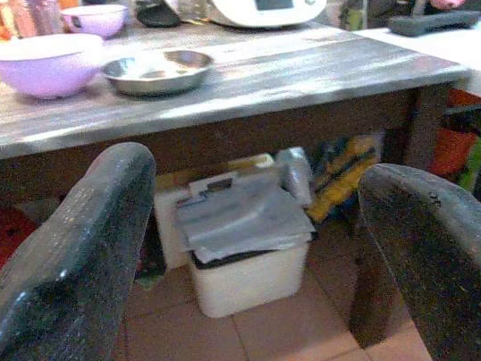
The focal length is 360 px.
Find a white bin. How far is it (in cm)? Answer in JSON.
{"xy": [230, 289], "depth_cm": 94.3}
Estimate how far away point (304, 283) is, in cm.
107.6
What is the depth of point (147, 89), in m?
0.448
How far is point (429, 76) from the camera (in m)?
0.511
